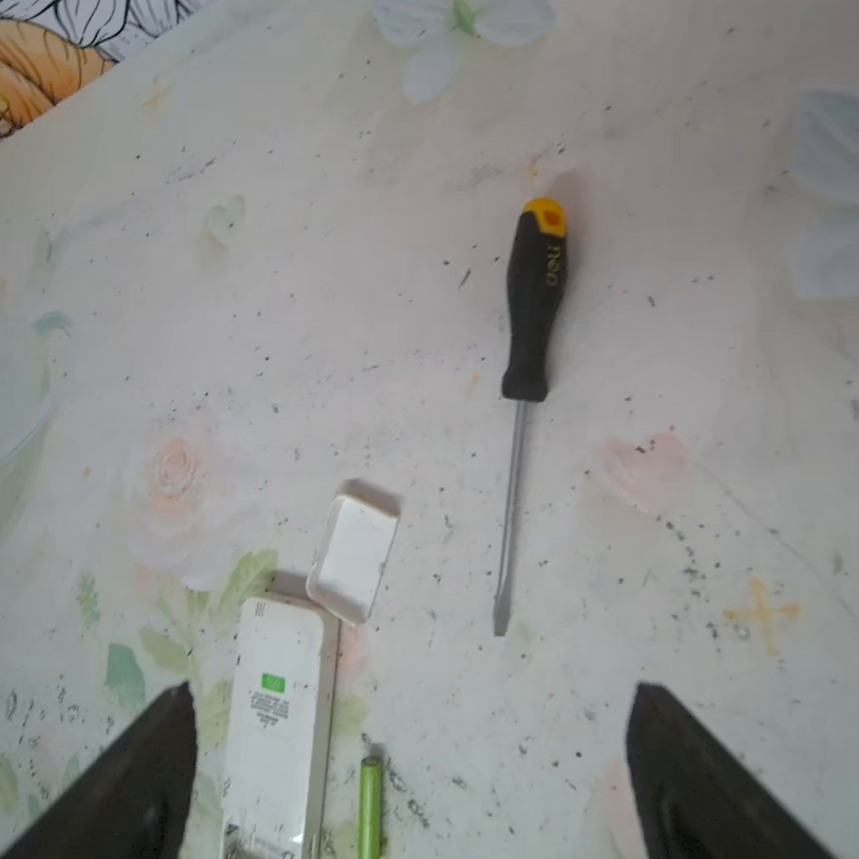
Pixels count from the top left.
If the screwdriver seen at (536, 274) is dragged toward the lime-green battery seen at (369, 801), which side of the screwdriver seen at (536, 274) trails, left or right?
Right
If this image were a map with north pointing up, which of the lime-green battery seen at (369, 801) or the screwdriver seen at (536, 274) would lie further north?
The screwdriver
To slide the lime-green battery seen at (369, 801) until it touches the screwdriver seen at (536, 274), which way, right or left, must the lime-green battery seen at (369, 801) be pushed as seen in the image?
Right
